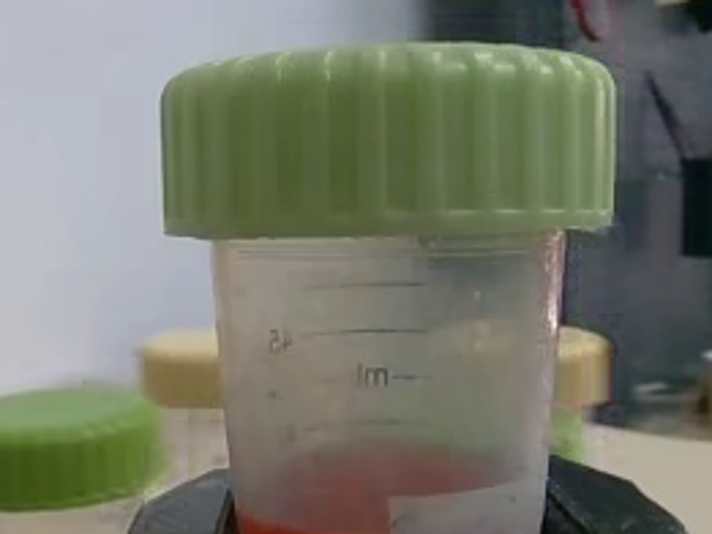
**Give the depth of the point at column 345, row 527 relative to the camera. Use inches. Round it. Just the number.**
3

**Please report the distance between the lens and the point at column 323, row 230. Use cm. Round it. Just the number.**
7

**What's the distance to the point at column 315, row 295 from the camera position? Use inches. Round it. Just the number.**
3

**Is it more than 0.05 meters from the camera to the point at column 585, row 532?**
Yes.

